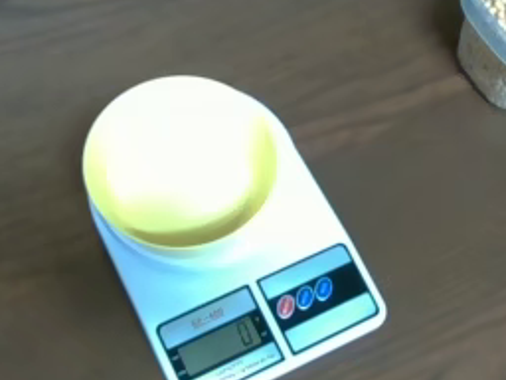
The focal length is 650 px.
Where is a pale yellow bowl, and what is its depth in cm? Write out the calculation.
Location: (182, 143)
Opposite edges: (84, 164), (275, 164)
Apparent size = 275 - 84 = 191 px
Actual size ≈ 11.8 cm
Distance from the camera = focal length · actual size / apparent size = 650 · 11.8 / 191 = 40.2 cm
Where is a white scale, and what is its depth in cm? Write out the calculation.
Location: (257, 305)
Opposite edges: (134, 307), (331, 209)
Apparent size = √((331 - 134)² + (307 - 209)²) = 220 px
Actual size ≈ 15.1 cm
Distance from the camera = focal length · actual size / apparent size = 650 · 15.1 / 220 = 44.6 cm
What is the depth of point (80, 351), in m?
0.427
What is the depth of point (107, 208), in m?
0.392
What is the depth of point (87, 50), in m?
0.516
